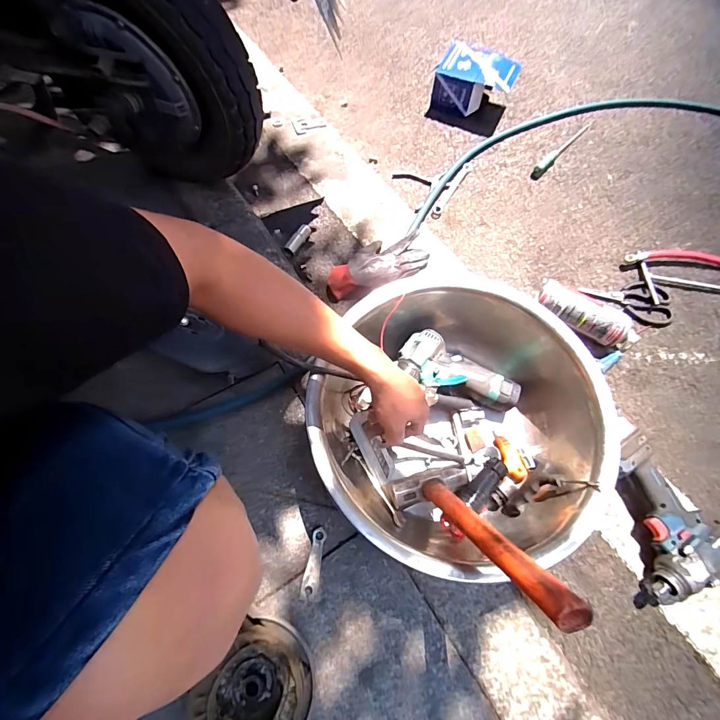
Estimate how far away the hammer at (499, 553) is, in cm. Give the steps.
Edge pixels: (432, 480), (585, 628)
True span parallel to the image plane ≈ 24.9 cm
Apparent span = √((585 − 432)² + (628 − 480)²) = 213 px
Focal length ≈ 390 px
Distance from the camera = focal length × true span ÷ apparent span = 390 × 24.9 ÷ 213 = 45.6 cm
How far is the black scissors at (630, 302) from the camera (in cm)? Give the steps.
Edge pixels: (577, 288), (672, 314)
True span parallel to the image plane ≈ 19.9 cm
Apparent span = √((672 − 577)² + (314 − 288)²) = 98 px
Distance from the camera = focal length × true span ÷ apparent span = 390 × 19.9 ÷ 98 = 79.2 cm
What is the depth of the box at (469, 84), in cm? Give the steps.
Edge pixels: (435, 69), (510, 91)
True span parallel to the image plane ≈ 20.5 cm
Apparent span = √((510 − 435)² + (91 − 69)²) = 78 px
Distance from the camera = focal length × true span ÷ apparent span = 390 × 20.5 ÷ 78 = 102.5 cm
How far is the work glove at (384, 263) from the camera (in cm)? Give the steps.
Edge pixels: (327, 293), (428, 253)
True span parallel to the image plane ≈ 22.0 cm
Apparent span = √((428 − 327)² + (293 − 253)²) = 109 px
Distance from the camera = focal length × true span ÷ apparent span = 390 × 22.0 ÷ 109 = 78.7 cm
